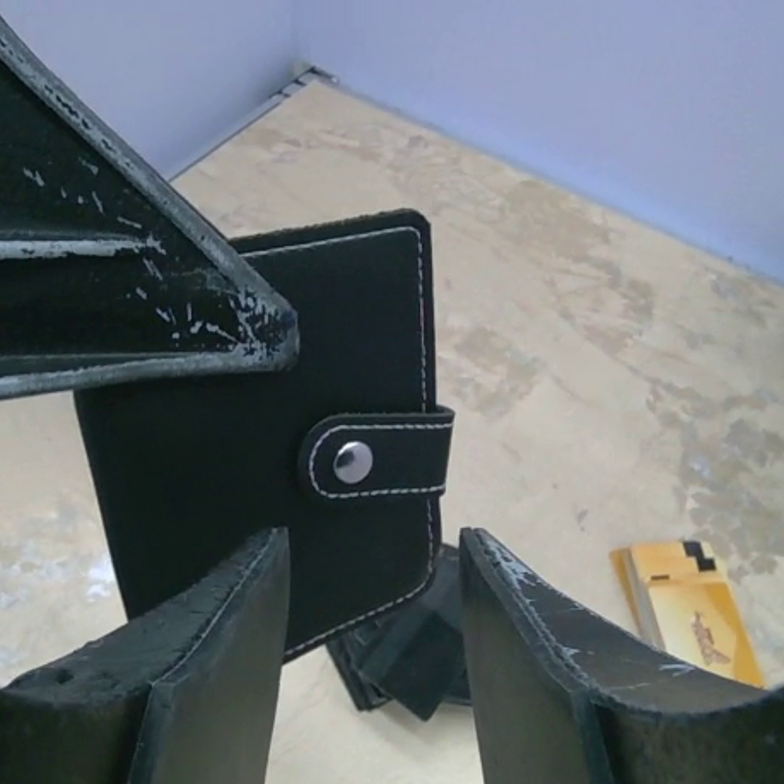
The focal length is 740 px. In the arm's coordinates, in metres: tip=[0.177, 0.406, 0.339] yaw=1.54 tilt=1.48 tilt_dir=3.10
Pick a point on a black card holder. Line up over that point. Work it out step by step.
Black card holder: at (231, 456)
Spot straight below the gripper: below the picture
Error right in the picture ≈ -0.031 m
Error up in the picture ≈ 0.021 m
Picture right, in the arm's axes = (cos(yaw), sin(yaw)) = (cos(1.54), sin(1.54)) = (0.031, 1.000)
Picture up, in the arm's axes = (-sin(yaw), cos(yaw)) = (-1.000, 0.031)
Move = error right * picture right + error up * picture up = -0.031 * (0.031, 1.000) + 0.021 * (-1.000, 0.031) = (-0.022, -0.030) m
New position = tip + move = (0.177, 0.406) + (-0.022, -0.030) = (0.155, 0.376) m
Length of the move = sqrt((-0.022)^2 + (-0.030)^2) = 0.037 m
Lined up before the move (within 0.02 m)? 0.037 >= 0.02, so no
